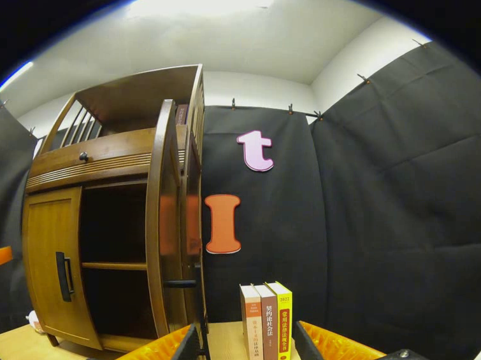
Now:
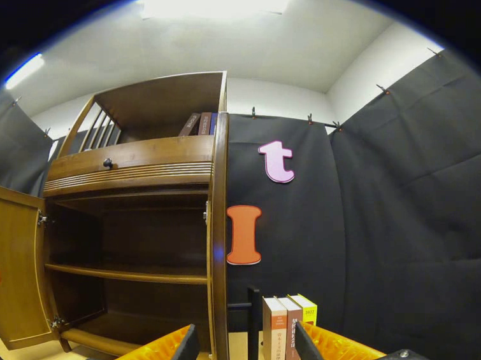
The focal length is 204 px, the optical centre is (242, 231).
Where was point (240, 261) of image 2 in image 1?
[220, 250]
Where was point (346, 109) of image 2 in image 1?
[328, 99]
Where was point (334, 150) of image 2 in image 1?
[314, 138]
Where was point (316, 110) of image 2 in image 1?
[298, 100]
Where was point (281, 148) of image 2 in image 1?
[260, 137]
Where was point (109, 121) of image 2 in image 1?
[90, 117]
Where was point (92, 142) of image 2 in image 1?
[72, 137]
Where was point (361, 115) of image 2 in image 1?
[342, 104]
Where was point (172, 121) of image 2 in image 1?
[149, 113]
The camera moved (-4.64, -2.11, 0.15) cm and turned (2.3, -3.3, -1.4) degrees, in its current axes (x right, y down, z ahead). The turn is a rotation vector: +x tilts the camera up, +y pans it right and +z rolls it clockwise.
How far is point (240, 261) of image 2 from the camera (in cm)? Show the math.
Match in image 1: (220, 250)
Lens distortion: too large to triangulate
Depth ≈ 97.7 cm
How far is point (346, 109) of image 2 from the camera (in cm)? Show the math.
Match in image 1: (328, 99)
Lens distortion: too large to triangulate
Depth ≈ 148.3 cm
